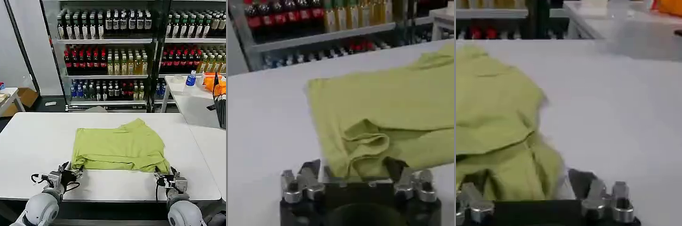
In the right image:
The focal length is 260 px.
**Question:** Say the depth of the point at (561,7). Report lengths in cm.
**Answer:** 124.0 cm.

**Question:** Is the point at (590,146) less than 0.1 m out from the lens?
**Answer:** Nope.

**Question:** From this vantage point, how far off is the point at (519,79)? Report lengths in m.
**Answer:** 0.387 m.

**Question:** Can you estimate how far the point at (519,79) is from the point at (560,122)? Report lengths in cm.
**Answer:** 11.9 cm.

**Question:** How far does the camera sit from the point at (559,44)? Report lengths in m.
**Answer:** 0.572 m.

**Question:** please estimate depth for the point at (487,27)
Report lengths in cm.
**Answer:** 127.7 cm.

